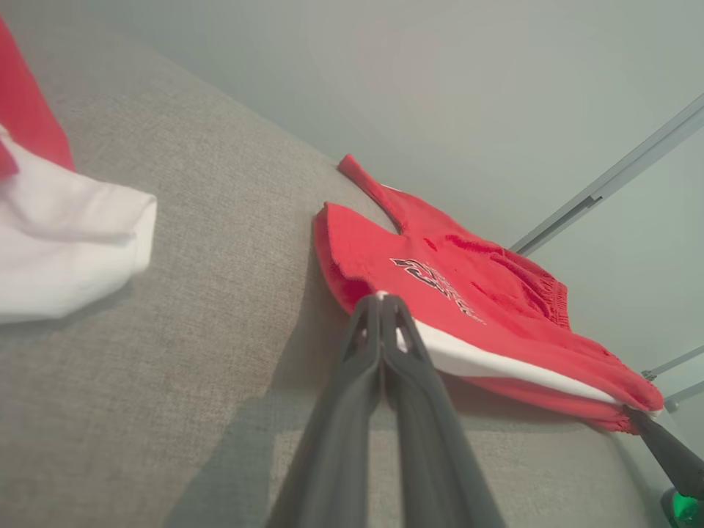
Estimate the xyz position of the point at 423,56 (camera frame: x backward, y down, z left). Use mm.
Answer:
(-516, -296, -102)

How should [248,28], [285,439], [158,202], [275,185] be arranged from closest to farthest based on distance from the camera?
[285,439] → [158,202] → [275,185] → [248,28]

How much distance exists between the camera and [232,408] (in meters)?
0.134

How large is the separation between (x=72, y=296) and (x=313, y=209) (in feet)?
0.515

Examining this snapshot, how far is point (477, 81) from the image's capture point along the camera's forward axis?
0.540m

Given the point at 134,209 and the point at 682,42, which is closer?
the point at 134,209

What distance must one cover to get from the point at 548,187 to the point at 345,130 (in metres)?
0.408

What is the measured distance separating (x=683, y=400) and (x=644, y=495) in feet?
4.205

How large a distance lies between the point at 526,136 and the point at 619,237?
38.0 centimetres

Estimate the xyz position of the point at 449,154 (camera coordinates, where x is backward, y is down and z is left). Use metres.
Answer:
(-0.620, -0.190, -0.169)

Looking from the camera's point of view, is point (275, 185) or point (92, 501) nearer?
point (92, 501)

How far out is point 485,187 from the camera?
670 millimetres

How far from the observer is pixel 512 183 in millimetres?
665

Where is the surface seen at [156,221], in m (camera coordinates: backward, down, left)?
(-0.169, -0.019, 0.086)

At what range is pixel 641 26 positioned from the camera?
48.4 centimetres

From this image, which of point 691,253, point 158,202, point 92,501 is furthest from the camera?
point 691,253

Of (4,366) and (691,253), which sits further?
(691,253)

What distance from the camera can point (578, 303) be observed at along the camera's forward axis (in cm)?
91.7

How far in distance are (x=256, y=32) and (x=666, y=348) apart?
1440 mm

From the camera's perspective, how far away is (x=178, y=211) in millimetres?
181

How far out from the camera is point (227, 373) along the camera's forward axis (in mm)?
141

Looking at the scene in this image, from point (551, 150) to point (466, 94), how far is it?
0.656 feet

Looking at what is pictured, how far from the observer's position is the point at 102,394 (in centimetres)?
11.5
